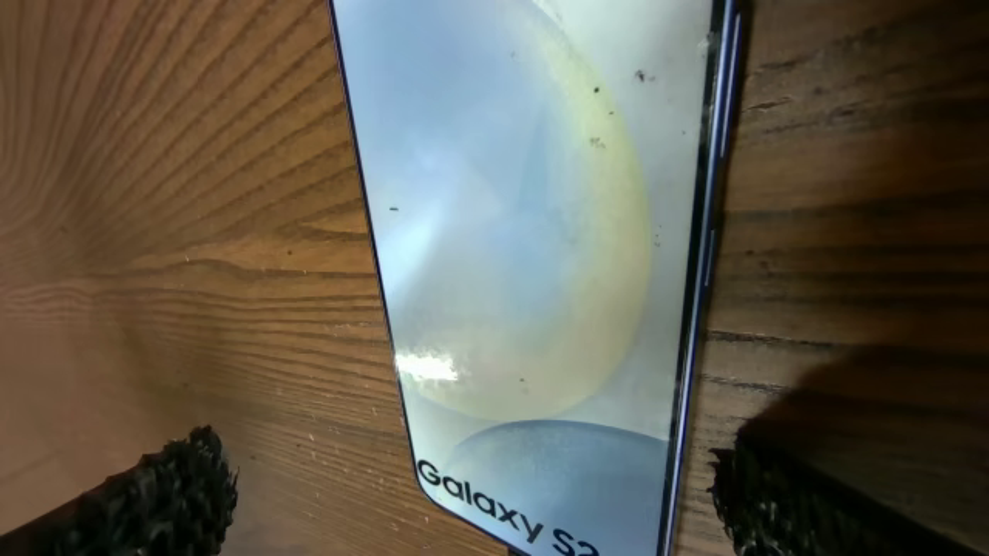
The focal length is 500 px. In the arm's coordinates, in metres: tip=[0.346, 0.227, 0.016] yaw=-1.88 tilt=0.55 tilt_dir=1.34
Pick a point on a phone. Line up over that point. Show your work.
Phone: at (541, 115)
Going straight down, the gripper lands at: (539, 397)
Offset right in the picture ≈ -0.001 m
Offset up in the picture ≈ 0.060 m
Picture right, in the arm's axes = (cos(yaw), sin(yaw)) = (cos(-1.88), sin(-1.88)) = (-0.304, -0.953)
Picture up, in the arm's axes = (-sin(yaw), cos(yaw)) = (0.953, -0.304)
Move = offset right × picture right + offset up × picture up = -0.001 × (-0.304, -0.953) + 0.060 × (0.953, -0.304) = (0.057, -0.017) m
New position = tip + move = (0.346, 0.227) + (0.057, -0.017) = (0.403, 0.210) m
Distance to move = √(0.057² + (-0.017)²) = 0.059 m
Lined up before the move (within 0.02 m)? 0.059 ≥ 0.02, so no
